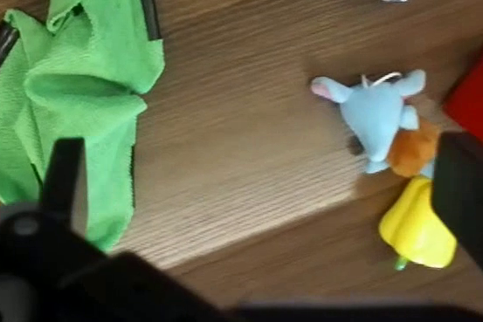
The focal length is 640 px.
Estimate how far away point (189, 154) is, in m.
0.431
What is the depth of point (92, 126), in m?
0.351
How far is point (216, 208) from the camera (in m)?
0.451
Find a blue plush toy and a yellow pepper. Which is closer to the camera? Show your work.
Blue plush toy: at (377, 114), depth ~ 39.3 cm
Yellow pepper: at (417, 234), depth ~ 44.6 cm
Comparison: 39.3 < 44.6
Closer to the camera: blue plush toy
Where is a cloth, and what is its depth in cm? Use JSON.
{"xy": [82, 64], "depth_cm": 34.0}
